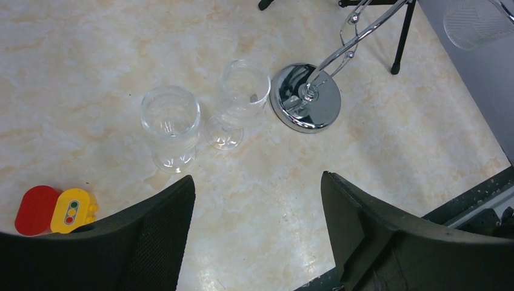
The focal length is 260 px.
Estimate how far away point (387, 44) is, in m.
0.641
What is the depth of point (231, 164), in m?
0.451
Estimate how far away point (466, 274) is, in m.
0.050
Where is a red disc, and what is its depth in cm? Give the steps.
Pixel: (33, 220)
Edge pixels: (21, 205), (51, 216)
Apparent span = √((51 − 21)² + (216 − 205)²) = 32 px
True span ≈ 3.9 cm
Distance = focal length × true span ÷ apparent span = 260 × 3.9 ÷ 32 = 31.7 cm
